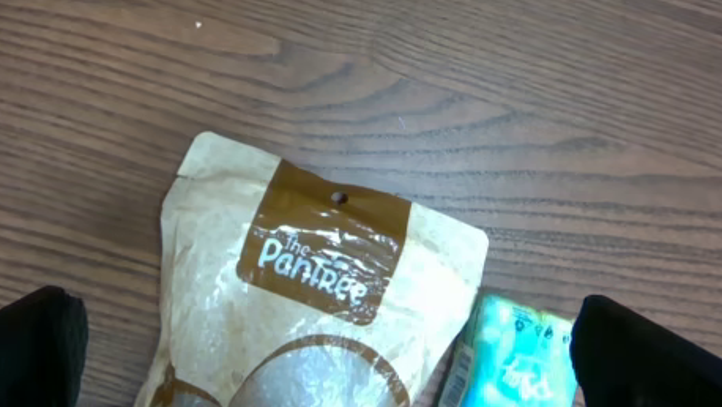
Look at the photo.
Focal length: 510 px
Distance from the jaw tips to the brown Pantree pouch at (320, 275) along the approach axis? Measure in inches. 4.2 in
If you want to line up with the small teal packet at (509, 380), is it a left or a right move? Right
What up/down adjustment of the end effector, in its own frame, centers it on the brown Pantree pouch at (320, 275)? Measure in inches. Down by 3.3 in
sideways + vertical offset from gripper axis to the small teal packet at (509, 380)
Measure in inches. Right by 3.3 in, down by 5.0 in
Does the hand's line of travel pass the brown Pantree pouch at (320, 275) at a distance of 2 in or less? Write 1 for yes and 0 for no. 0
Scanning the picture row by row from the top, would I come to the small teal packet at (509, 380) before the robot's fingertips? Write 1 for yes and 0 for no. 0
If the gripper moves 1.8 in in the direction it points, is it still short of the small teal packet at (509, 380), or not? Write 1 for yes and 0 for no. 1
